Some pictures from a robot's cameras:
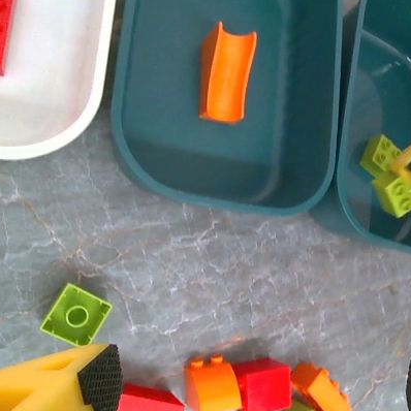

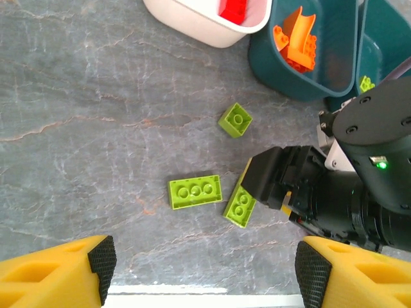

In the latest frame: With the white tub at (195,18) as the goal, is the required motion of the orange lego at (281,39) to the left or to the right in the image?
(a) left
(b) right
(a)
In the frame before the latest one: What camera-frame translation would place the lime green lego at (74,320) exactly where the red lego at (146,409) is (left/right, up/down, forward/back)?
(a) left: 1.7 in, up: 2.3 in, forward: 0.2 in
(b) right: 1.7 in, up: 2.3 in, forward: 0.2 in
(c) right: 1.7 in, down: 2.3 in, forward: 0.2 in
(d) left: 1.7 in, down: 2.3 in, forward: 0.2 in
(c)
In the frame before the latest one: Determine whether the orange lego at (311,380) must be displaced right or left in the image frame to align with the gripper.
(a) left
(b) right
(a)
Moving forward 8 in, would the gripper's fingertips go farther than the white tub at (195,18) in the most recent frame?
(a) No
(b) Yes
(a)
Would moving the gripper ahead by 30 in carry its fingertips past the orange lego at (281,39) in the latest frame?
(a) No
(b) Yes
(b)
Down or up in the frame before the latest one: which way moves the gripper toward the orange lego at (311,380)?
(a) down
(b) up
(a)
